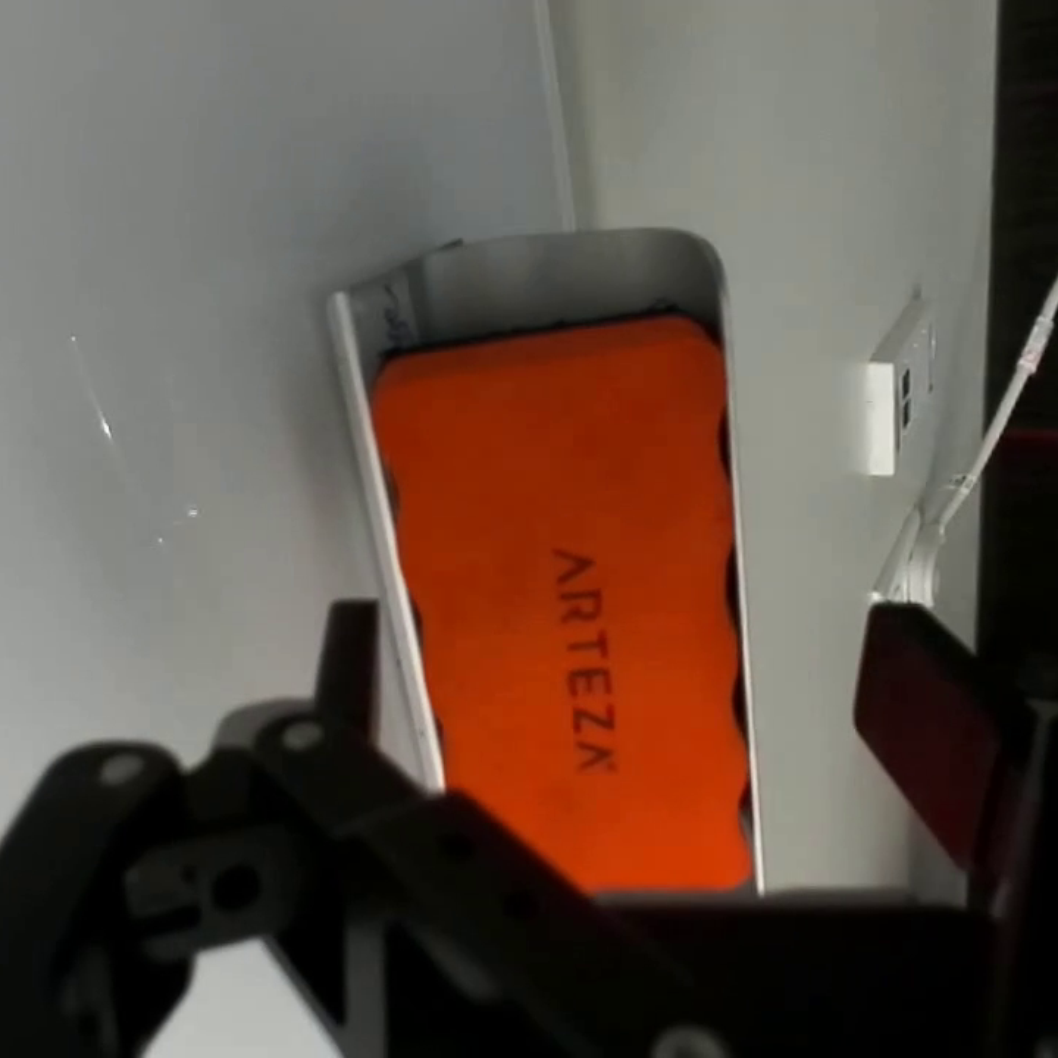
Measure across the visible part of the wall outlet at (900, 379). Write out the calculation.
Physical span ≈ 8.8 cm
Endpoints: (900, 318), (900, 465)
Span in pixels = 465 - 318 = 147 px
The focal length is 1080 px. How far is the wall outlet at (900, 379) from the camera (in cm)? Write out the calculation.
Distance from the camera = focal length × physical span / span in pixels = 1080 × 8.8 / 147 = 64.7 cm
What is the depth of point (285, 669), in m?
0.194
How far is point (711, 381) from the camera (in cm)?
16.6
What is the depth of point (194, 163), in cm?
16.9
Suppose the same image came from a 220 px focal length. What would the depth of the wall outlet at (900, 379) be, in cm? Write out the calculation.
Distance from the camera = focal length × physical span / span in pixels = 220 × 8.8 / 147 = 13.2 cm
